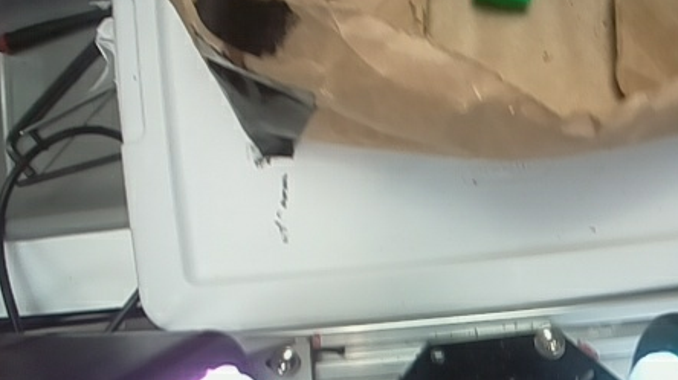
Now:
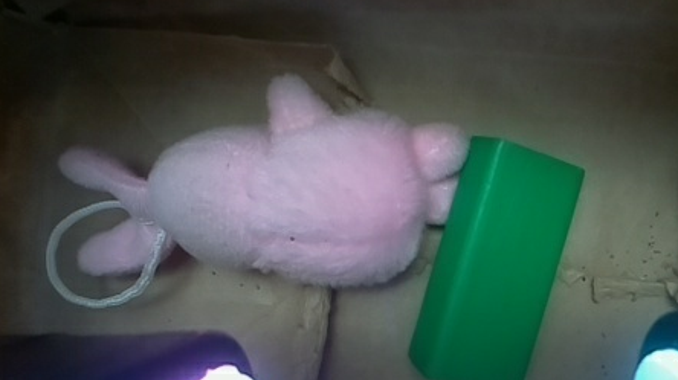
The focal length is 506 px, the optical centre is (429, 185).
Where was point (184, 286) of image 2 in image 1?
out of view
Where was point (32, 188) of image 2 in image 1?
out of view
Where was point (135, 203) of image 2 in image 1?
out of view
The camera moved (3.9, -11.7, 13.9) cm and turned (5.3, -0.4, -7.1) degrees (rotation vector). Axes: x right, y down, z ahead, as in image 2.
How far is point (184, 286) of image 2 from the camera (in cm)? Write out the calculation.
In image 1: out of view, so can't triangulate
Depth by eye ≈ 14.4 cm
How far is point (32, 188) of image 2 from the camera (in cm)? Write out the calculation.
In image 1: out of view, so can't triangulate
Depth by eye ≈ 14.2 cm
